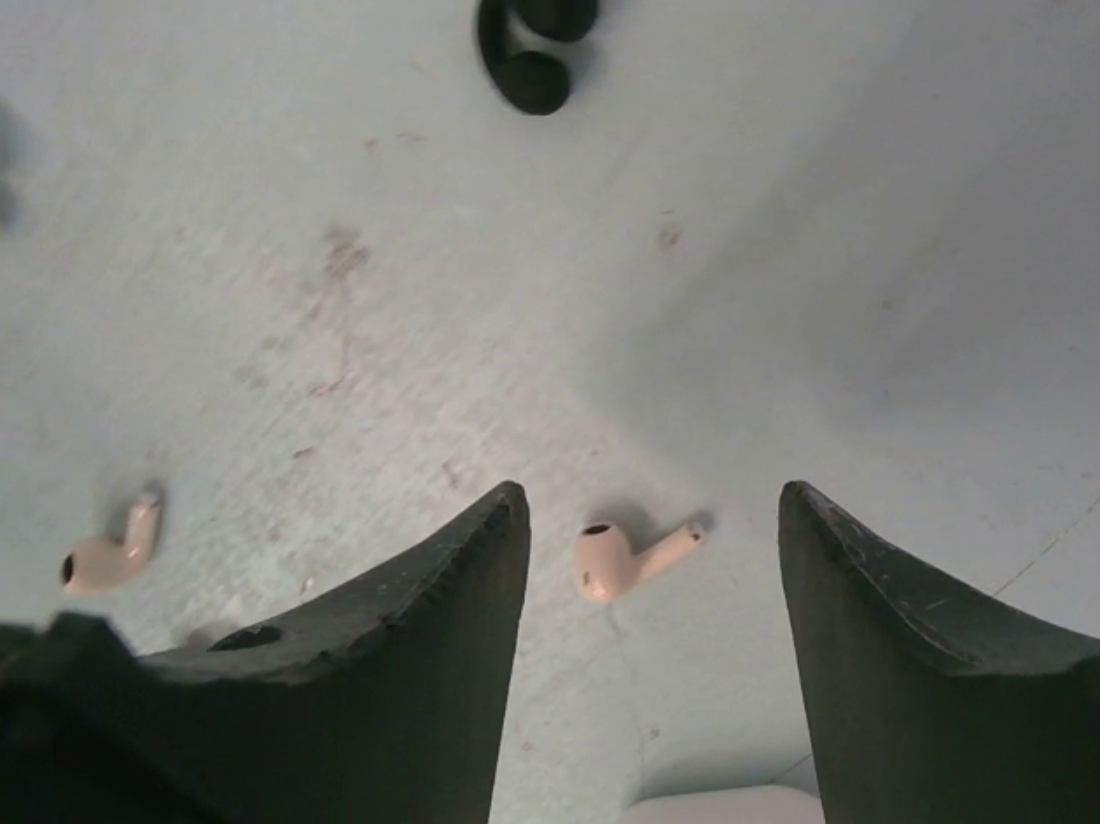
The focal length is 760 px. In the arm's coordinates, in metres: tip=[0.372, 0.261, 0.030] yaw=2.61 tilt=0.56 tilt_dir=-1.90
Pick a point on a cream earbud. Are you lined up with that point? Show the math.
Cream earbud: at (104, 562)
Spot straight below the gripper: (663, 448)
Gap right in the picture ≈ -0.142 m
Gap up in the picture ≈ -0.033 m
Picture right, in the arm's axes = (cos(yaw), sin(yaw)) = (cos(2.61), sin(2.61)) = (-0.862, 0.507)
Picture up, in the arm's axes = (-sin(yaw), cos(yaw)) = (-0.507, -0.862)
Move = gap right × picture right + gap up × picture up = -0.142 × (-0.862, 0.507) + (-0.033) × (-0.507, -0.862) = (0.139, -0.044) m
Goal = tip + move = (0.372, 0.261) + (0.139, -0.044) = (0.511, 0.217) m
Length of the move = √(0.139² + (-0.044)²) = 0.146 m
Lined up (within 0.02 m)? 0.146 ≥ 0.02, so no
